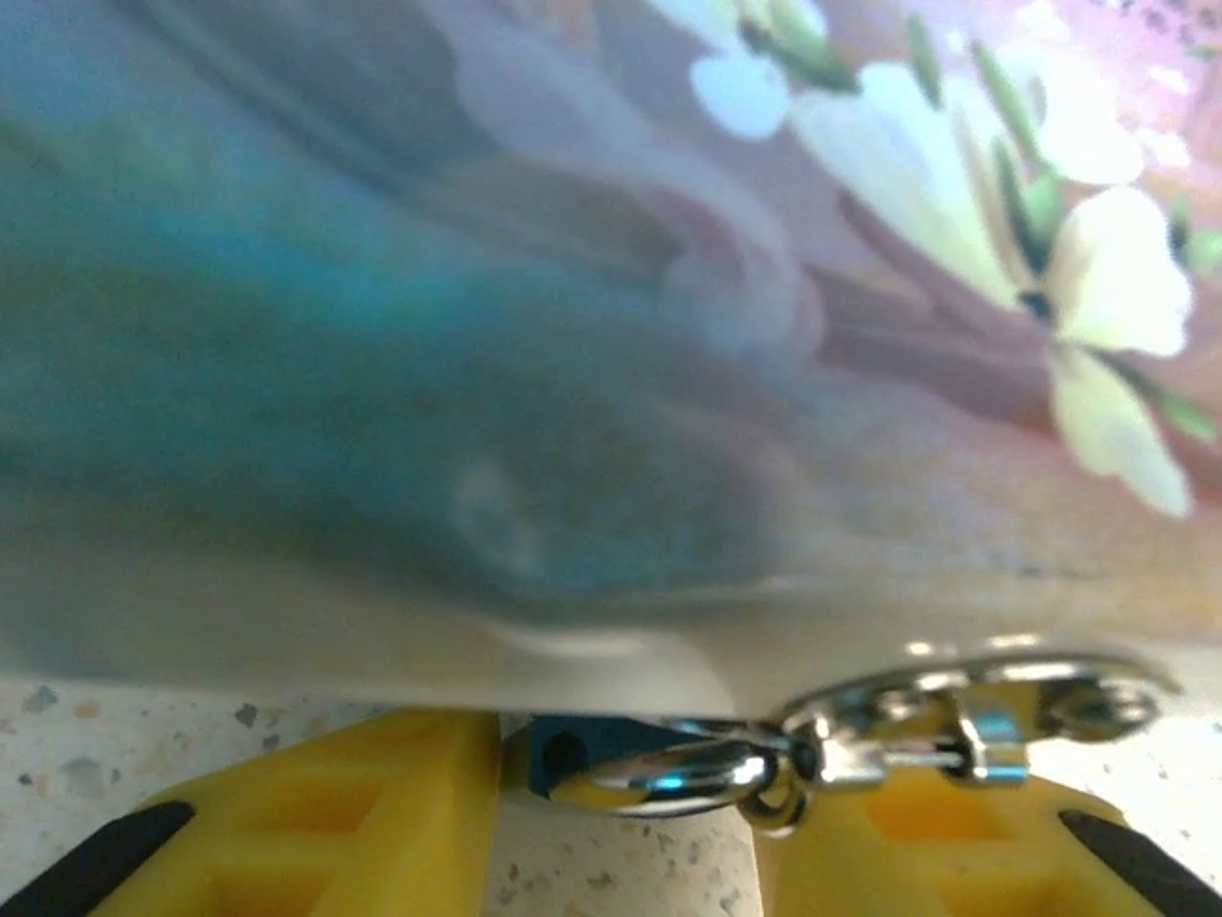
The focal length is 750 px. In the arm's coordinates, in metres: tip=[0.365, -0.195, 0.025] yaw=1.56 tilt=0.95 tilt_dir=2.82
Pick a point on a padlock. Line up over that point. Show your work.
Padlock: pixel (564, 751)
Going straight down, the gripper lands at: (620, 730)
Offset right in the picture ≈ -0.008 m
Offset up in the picture ≈ -0.003 m
Picture right, in the arm's axes = (cos(yaw), sin(yaw)) = (cos(1.56), sin(1.56)) = (0.011, 1.000)
Picture up, in the arm's axes = (-sin(yaw), cos(yaw)) = (-1.000, 0.011)
Move = offset right × picture right + offset up × picture up = -0.008 × (0.011, 1.000) + (-0.003) × (-1.000, 0.011) = (0.003, -0.008) m
Goal = tip + move = (0.365, -0.195) + (0.003, -0.008) = (0.368, -0.203) m
Distance to move = √(0.003² + (-0.008)²) = 0.009 m
Lined up already (within 0.02 m)? 0.009 < 0.02, so yes
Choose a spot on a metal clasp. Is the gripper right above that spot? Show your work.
Metal clasp: pixel (974, 713)
Going straight down, the gripper lands at: (620, 730)
Offset right in the picture ≈ 0.014 m
Offset up in the picture ≈ -0.001 m
Picture right, in the arm's axes = (cos(yaw), sin(yaw)) = (cos(1.56), sin(1.56)) = (0.011, 1.000)
Picture up, in the arm's axes = (-sin(yaw), cos(yaw)) = (-1.000, 0.011)
Move = offset right × picture right + offset up × picture up = 0.014 × (0.011, 1.000) + (-0.001) × (-1.000, 0.011) = (0.001, 0.014) m
Goal = tip + move = (0.365, -0.195) + (0.001, 0.014) = (0.366, -0.181) m
Distance to move = √(0.001² + 0.014²) = 0.014 m
Lined up (within 0.02 m)? 0.014 < 0.02, so yes
